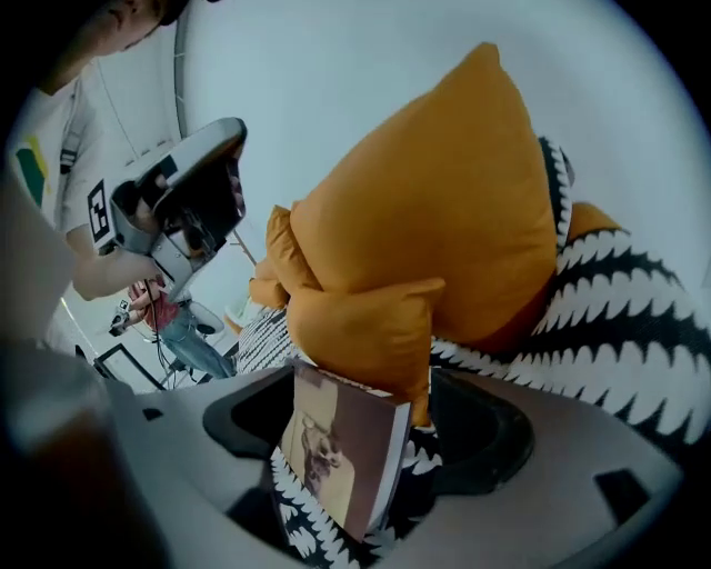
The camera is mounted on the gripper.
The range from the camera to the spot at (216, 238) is 16.3 cm.
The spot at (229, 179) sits 14.0 cm from the camera.
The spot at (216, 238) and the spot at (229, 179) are 7.0 cm apart.
